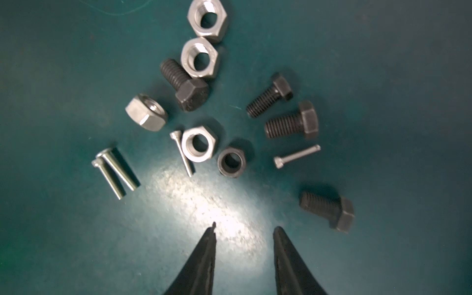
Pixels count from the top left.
**Question:** Which side of the silver nut @ (197, 46) is the inner side, facing the black hex bolt @ (279, 91), in the image, left or right?
(A) left (B) right
**Answer:** (B) right

**Question:** Reading across the image the way English is read, which one comes later, the thin silver screw @ (279, 161) or the silver nut @ (197, 46)?
(A) the silver nut (B) the thin silver screw
**Answer:** (B) the thin silver screw

**Question:** Reading the picture as a north-up map, is the black hex bolt @ (279, 91) further north than the thin silver screw @ (279, 161)?
(A) yes (B) no
**Answer:** (A) yes

**Question:** Treating the picture as a map oriented with south at the top, which is further south: the thin silver screw @ (279, 161) or the silver nut @ (197, 46)?
(A) the thin silver screw (B) the silver nut
**Answer:** (B) the silver nut

